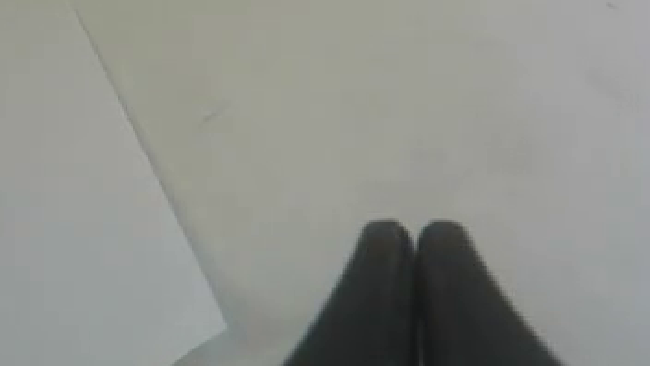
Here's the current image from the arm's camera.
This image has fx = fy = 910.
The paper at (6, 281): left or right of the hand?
left
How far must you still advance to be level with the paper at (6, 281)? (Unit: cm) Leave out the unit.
19
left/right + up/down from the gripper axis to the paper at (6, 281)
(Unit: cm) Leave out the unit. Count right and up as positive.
(-14, -12)
